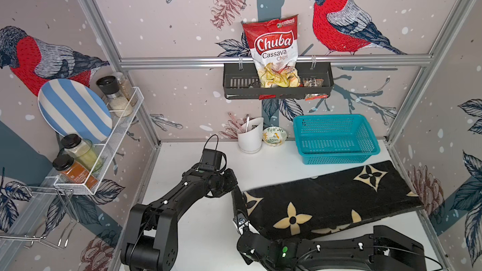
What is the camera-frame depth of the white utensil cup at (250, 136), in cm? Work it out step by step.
Actual size ≈ 16.1 cm
Opposite edges: (249, 153), (251, 119)
Apparent size = √((251 - 249)² + (153 - 119)²) = 34 px
Focal length ≈ 250 px
Distance from the camera = focal length · actual size / apparent size = 250 · 16.1 / 34 = 118.4 cm
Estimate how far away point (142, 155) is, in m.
1.189
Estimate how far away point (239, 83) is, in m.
0.950
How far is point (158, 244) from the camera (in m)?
0.479
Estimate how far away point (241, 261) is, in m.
0.729
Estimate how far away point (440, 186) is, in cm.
94.6
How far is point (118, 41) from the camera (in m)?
0.906
